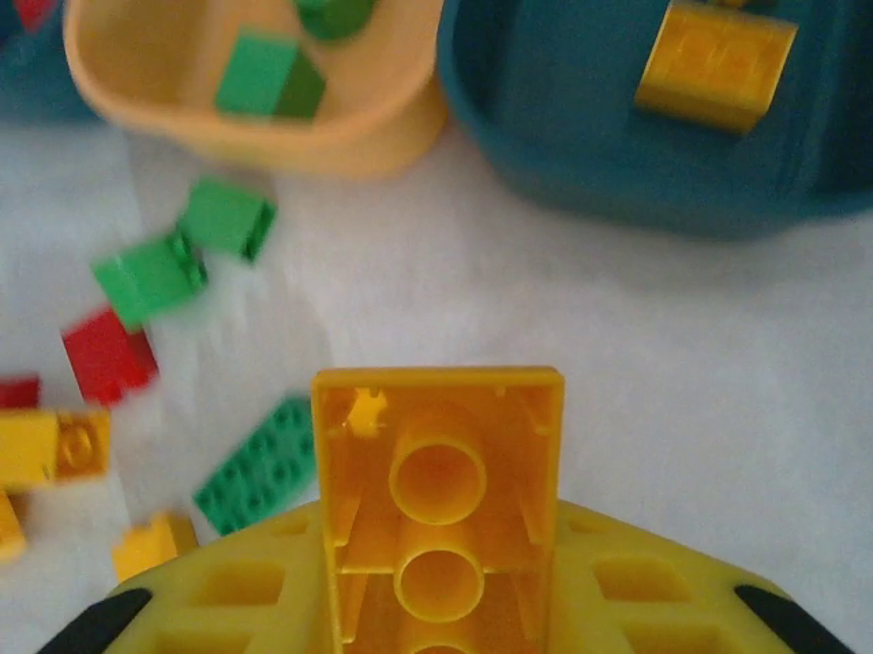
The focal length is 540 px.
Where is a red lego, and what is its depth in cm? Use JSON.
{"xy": [113, 361], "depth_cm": 24.8}
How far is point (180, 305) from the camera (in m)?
0.244
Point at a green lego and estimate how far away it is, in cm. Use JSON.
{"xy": [268, 470], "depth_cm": 22.1}
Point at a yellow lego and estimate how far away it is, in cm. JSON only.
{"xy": [716, 60], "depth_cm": 20.6}
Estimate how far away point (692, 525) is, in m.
0.207
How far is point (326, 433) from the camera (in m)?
0.064
